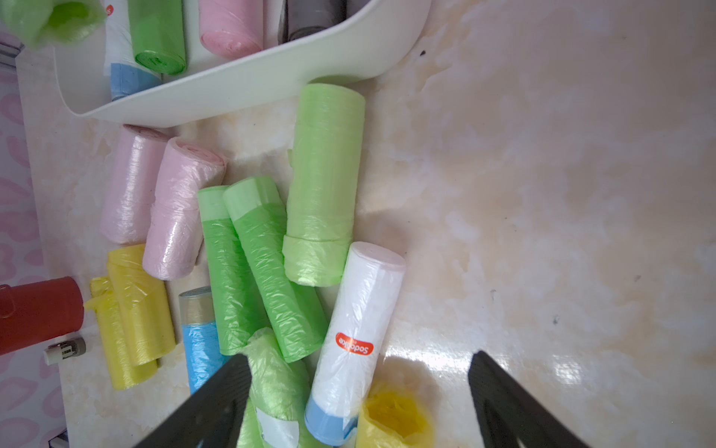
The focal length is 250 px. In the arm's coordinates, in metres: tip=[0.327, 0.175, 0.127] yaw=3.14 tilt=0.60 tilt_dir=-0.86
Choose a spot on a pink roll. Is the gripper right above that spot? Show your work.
Pink roll: pixel (192, 168)
Going straight down, the gripper lands at: (415, 290)
Gap right in the picture: about -0.198 m
Gap up in the picture: about 0.097 m
Picture right, in the arm's axes = (cos(yaw), sin(yaw)) = (cos(3.14), sin(3.14)) = (-1.000, 0.002)
Picture up, in the arm's axes = (-sin(yaw), cos(yaw)) = (-0.002, -1.000)
Move = gap right * picture right + gap up * picture up = -0.198 * (-1.000, 0.002) + 0.097 * (-0.002, -1.000) = (0.198, -0.097) m
Target = tip + move = (0.327, 0.175) + (0.198, -0.097) = (0.525, 0.078) m
Distance to move = sqrt(0.198^2 + (-0.097)^2) = 0.220 m
Lined up (within 0.02 m)? 0.220 >= 0.02, so no
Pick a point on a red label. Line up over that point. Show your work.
Red label: pixel (354, 346)
Going straight down, the gripper lands at: (415, 290)
Gap right in the picture: about -0.036 m
Gap up in the picture: about -0.032 m
Picture right, in the arm's axes = (cos(yaw), sin(yaw)) = (cos(3.14), sin(3.14)) = (-1.000, 0.002)
Picture up, in the arm's axes = (-sin(yaw), cos(yaw)) = (-0.002, -1.000)
Move = gap right * picture right + gap up * picture up = -0.036 * (-1.000, 0.002) + (-0.032) * (-0.002, -1.000) = (0.036, 0.032) m
Target = tip + move = (0.327, 0.175) + (0.036, 0.032) = (0.363, 0.207) m
Distance to move = sqrt(0.036^2 + 0.032^2) = 0.048 m
Lined up before the move (within 0.02 m)? 0.048 >= 0.02, so no
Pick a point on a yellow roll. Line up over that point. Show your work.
Yellow roll: pixel (140, 291)
Going straight down, the gripper lands at: (415, 290)
Gap right in the picture: about -0.308 m
Gap up in the picture: about -0.025 m
Picture right, in the arm's axes = (cos(yaw), sin(yaw)) = (cos(3.14), sin(3.14)) = (-1.000, 0.002)
Picture up, in the arm's axes = (-sin(yaw), cos(yaw)) = (-0.002, -1.000)
Move = gap right * picture right + gap up * picture up = -0.308 * (-1.000, 0.002) + (-0.025) * (-0.002, -1.000) = (0.308, 0.024) m
Target = tip + move = (0.327, 0.175) + (0.308, 0.024) = (0.635, 0.199) m
Distance to move = sqrt(0.308^2 + 0.024^2) = 0.309 m
Lined up before the move (within 0.02 m)? 0.309 >= 0.02, so no
